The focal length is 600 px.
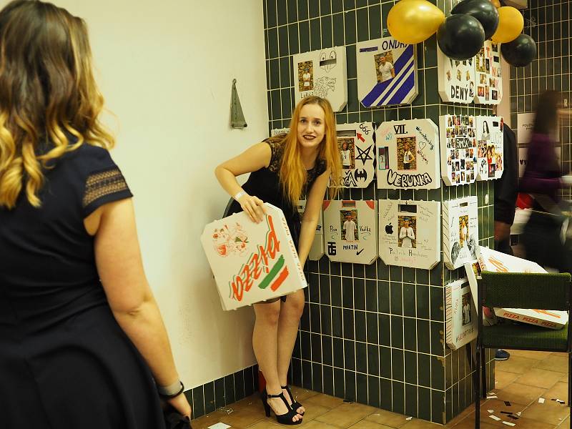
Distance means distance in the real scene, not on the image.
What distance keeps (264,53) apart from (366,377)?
6.33 feet

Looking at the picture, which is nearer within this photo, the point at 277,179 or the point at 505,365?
the point at 277,179

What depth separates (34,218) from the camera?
1.12 metres

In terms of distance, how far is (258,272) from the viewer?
2834mm

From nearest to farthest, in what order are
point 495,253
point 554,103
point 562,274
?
point 562,274, point 495,253, point 554,103

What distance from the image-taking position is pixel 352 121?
125 inches

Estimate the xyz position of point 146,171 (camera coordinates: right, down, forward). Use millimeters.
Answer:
(-670, -207, 2889)

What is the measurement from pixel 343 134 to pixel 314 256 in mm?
694

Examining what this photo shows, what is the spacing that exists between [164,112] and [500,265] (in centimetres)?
185

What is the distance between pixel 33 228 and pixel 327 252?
7.52 ft

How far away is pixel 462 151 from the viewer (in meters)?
2.94

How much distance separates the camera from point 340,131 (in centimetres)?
319

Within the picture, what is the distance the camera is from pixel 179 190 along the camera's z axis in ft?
10.0

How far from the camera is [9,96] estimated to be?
1128 mm

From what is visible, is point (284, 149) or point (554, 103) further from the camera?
point (554, 103)

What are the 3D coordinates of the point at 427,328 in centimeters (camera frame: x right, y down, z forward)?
(70, 57, 299)

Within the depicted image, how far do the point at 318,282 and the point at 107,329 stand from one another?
2.24 metres

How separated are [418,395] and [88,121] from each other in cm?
241

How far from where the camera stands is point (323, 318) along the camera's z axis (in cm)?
340

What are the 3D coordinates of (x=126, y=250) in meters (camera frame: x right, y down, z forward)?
(-0.32, 0.07, 1.20)

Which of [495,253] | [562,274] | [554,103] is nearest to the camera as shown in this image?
[562,274]

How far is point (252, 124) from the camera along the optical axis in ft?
11.4

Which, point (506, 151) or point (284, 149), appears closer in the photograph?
point (284, 149)
